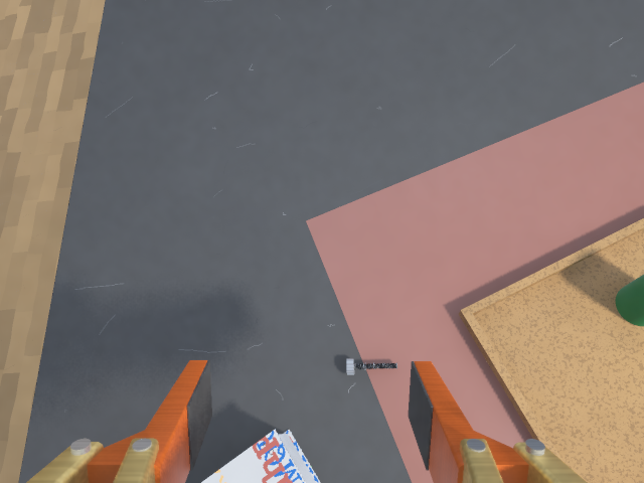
[INFO] the bolt at 355,366 range from camera: 10.7 inches
[INFO] the spot at 240,101 or the spot at 300,321 in front: The spot at 300,321
[INFO] the spot at 144,344 range from camera: 11.9 inches
